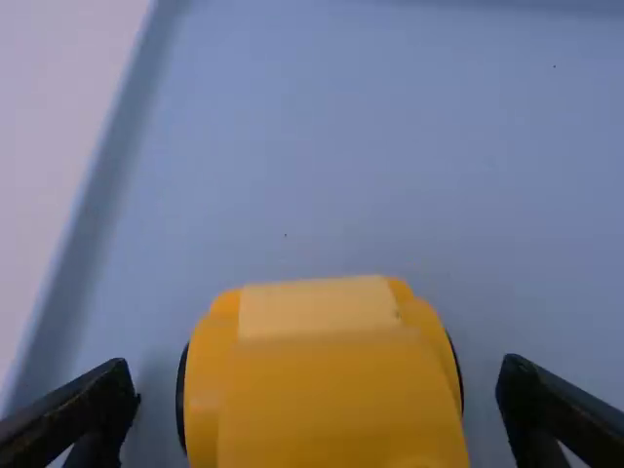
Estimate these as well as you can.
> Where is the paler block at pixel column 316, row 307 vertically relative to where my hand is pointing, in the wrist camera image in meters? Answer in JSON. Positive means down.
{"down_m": -0.024}
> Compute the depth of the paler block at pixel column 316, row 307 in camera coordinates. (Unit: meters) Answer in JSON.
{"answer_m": 0.082}
